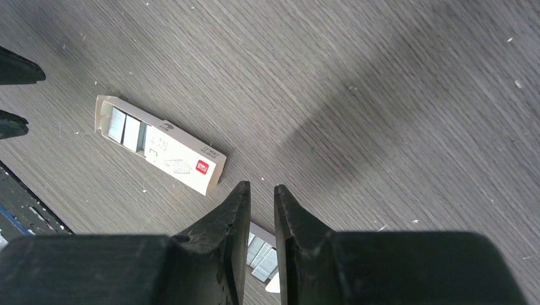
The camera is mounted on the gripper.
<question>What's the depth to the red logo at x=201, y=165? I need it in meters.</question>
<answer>0.185</answer>
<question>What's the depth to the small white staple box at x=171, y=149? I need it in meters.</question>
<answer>0.188</answer>
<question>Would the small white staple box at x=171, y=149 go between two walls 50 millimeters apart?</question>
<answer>Yes</answer>
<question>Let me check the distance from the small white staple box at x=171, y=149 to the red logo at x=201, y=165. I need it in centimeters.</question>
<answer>2.4</answer>
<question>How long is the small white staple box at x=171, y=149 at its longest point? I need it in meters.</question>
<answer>0.107</answer>
